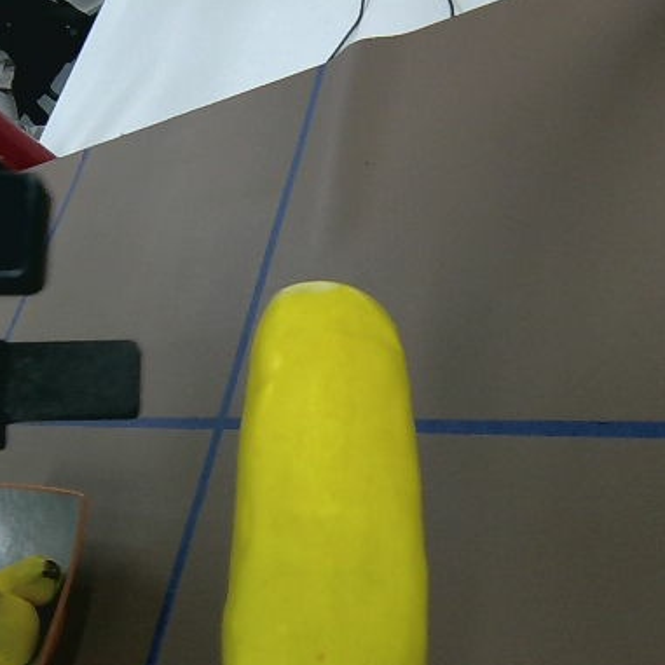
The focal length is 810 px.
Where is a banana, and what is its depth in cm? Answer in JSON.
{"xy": [325, 622], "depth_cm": 12.6}
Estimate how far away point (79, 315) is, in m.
0.909
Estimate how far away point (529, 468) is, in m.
0.482
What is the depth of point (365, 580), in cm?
12.9
